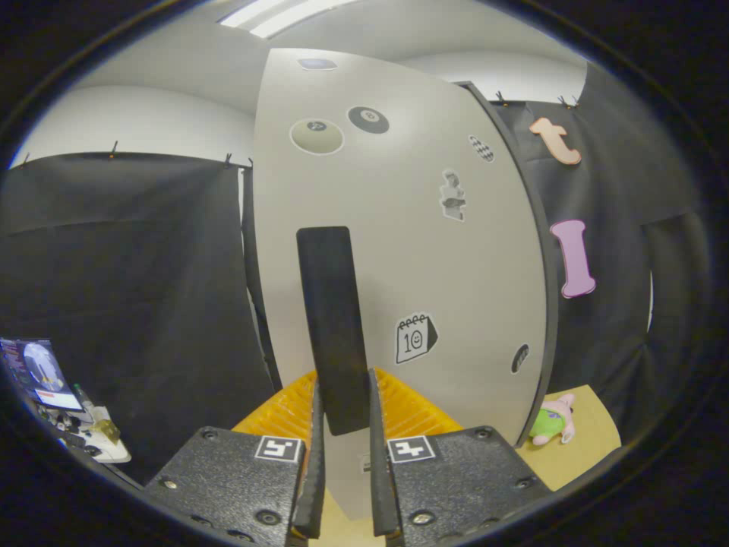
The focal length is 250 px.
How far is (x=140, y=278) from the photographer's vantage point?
60.9 cm

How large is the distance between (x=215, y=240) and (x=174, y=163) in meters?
0.524

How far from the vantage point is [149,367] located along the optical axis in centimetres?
53.8

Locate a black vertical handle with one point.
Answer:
(329, 305)

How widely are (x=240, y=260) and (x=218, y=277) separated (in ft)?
0.544

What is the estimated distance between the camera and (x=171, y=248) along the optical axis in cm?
76.5

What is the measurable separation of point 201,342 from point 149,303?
28.8 cm

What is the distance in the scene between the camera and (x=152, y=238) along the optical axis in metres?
0.681

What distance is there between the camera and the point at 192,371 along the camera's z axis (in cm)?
70.6

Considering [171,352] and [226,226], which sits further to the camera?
[226,226]

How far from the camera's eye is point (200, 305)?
0.839 m

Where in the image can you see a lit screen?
(39, 372)

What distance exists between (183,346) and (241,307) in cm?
36.6

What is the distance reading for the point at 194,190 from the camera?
89.7cm

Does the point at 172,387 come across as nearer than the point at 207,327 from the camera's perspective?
Yes

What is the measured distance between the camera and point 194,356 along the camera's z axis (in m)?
0.738

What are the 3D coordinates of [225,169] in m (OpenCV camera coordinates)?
(-0.751, -0.667, 1.064)

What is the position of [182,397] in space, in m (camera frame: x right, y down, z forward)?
(-0.678, 0.546, 0.607)

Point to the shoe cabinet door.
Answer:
[452,266]
